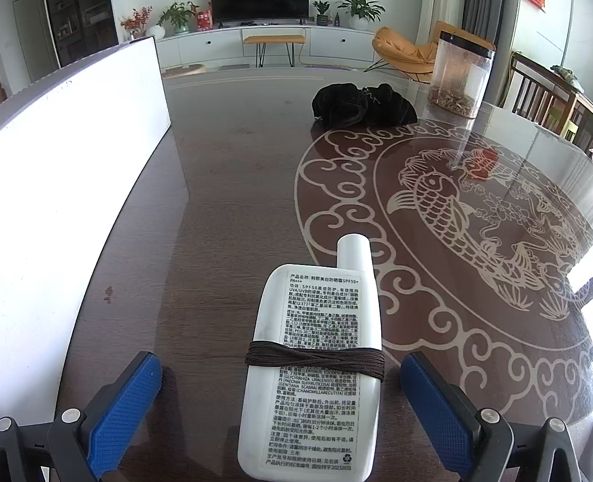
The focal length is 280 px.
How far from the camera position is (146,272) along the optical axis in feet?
0.461

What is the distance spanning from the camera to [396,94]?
244 millimetres

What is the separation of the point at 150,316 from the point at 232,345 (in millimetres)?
45

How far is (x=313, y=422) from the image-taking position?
3.18 inches

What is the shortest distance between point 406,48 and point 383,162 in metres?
2.143

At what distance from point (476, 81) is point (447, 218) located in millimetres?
298

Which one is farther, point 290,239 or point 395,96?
point 395,96

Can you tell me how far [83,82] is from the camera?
0.107m

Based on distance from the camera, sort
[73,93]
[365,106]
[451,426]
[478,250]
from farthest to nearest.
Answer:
[365,106], [478,250], [73,93], [451,426]

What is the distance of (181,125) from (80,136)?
0.160m

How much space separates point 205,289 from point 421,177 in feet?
0.595

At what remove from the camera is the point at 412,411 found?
99mm

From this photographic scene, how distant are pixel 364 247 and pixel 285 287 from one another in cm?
4.3

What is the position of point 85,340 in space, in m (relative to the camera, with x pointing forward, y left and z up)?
(0.110, 0.109, -0.048)

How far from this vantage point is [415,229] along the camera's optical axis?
0.171 metres

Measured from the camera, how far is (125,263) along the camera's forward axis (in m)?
0.144

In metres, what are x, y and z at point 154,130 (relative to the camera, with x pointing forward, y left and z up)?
(0.225, 0.127, 0.105)

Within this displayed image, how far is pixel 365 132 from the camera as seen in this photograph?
257 mm

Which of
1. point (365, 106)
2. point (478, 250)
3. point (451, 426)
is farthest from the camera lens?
point (365, 106)

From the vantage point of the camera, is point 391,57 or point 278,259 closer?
point 278,259

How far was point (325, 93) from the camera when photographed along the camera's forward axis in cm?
24.0

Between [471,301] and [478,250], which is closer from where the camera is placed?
[471,301]

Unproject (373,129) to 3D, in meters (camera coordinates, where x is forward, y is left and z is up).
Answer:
(0.262, -0.077, 0.112)
